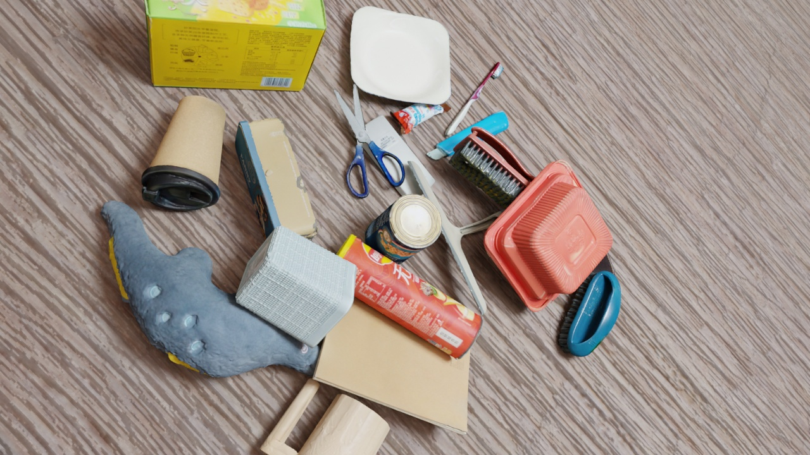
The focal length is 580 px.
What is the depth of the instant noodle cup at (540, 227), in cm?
83.4
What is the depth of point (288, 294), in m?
0.646
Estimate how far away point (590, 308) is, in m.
0.861
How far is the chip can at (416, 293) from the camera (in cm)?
78.2
